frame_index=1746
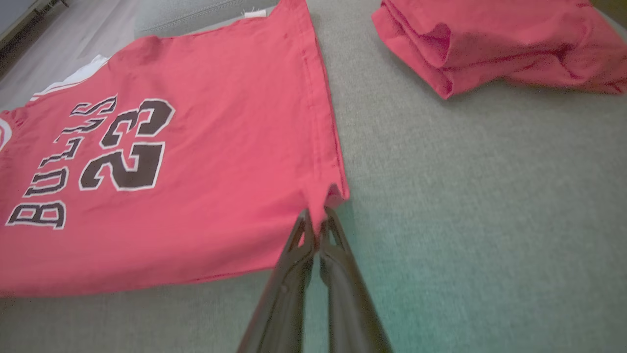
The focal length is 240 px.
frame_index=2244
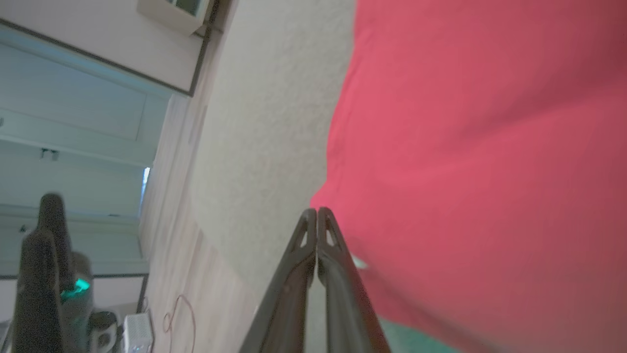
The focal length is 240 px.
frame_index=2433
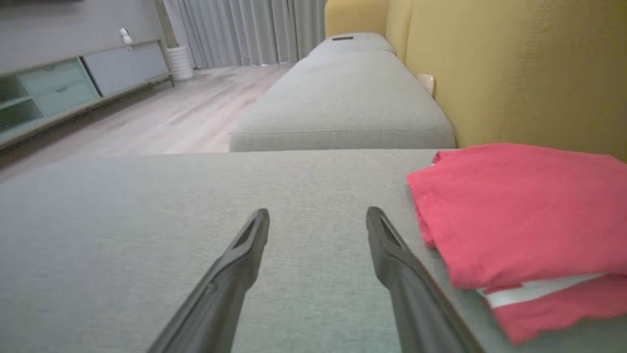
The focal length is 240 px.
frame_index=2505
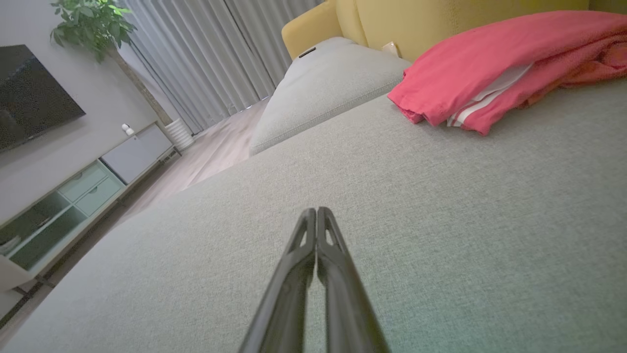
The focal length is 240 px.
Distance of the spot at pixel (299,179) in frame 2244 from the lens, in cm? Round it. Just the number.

20

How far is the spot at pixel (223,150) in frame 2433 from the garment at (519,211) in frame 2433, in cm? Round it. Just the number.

131

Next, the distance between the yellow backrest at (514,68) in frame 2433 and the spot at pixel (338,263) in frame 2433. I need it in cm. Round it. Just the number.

46

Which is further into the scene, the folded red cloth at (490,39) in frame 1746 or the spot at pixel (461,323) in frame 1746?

folded red cloth at (490,39) in frame 1746

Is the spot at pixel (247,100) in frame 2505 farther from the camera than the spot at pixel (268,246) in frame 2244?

yes

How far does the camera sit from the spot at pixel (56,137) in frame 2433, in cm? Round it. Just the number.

175

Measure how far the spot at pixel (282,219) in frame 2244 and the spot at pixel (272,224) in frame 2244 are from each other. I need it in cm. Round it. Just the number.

2

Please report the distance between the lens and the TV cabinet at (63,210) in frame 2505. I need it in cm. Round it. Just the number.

170

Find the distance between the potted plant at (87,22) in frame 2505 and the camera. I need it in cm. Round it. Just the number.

240

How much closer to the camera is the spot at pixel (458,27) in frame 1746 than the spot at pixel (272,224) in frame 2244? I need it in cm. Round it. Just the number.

9

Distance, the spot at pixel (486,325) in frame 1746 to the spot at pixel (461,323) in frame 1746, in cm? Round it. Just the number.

1

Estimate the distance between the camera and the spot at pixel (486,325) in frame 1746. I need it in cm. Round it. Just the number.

12

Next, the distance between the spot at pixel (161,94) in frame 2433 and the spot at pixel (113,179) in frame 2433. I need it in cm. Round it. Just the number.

269

